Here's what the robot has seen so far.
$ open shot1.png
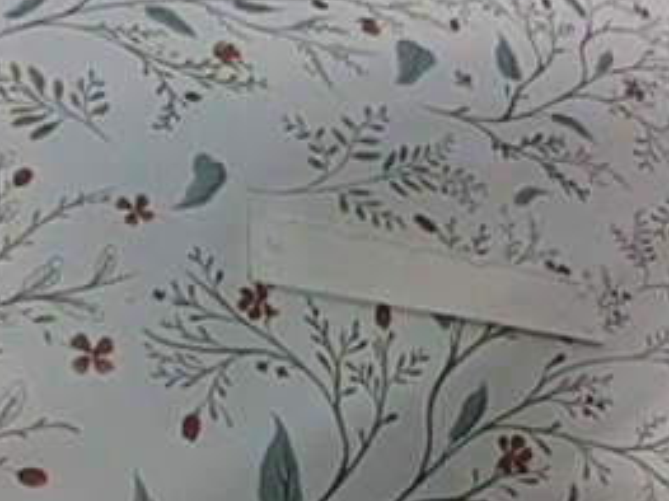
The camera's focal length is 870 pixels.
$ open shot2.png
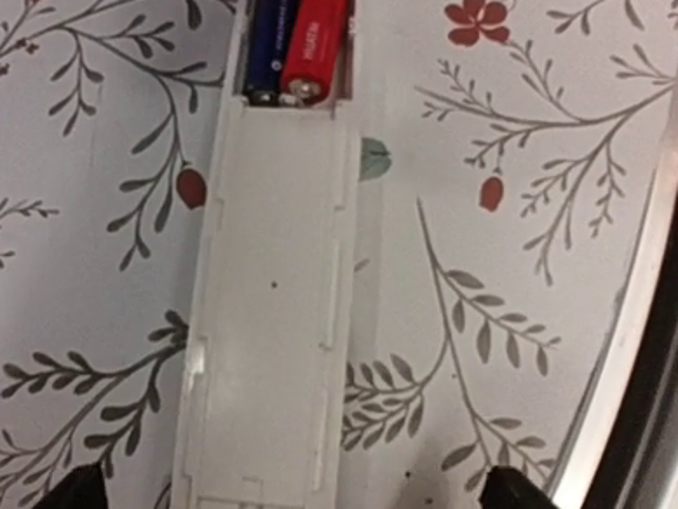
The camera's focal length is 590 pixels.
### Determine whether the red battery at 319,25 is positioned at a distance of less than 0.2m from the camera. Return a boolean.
True

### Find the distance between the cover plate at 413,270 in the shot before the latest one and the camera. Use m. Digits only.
0.314

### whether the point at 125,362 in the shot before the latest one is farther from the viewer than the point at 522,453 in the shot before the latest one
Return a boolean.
False

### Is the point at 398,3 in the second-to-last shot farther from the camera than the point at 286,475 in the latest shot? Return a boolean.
True

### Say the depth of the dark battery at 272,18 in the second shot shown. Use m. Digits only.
0.121

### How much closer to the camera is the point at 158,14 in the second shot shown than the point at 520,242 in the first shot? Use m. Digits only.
0.199

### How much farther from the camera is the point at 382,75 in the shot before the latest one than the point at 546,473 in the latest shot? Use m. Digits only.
0.248

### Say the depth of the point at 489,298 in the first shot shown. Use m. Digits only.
0.321

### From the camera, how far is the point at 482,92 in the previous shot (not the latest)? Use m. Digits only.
0.391

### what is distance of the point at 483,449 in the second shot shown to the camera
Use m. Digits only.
0.121

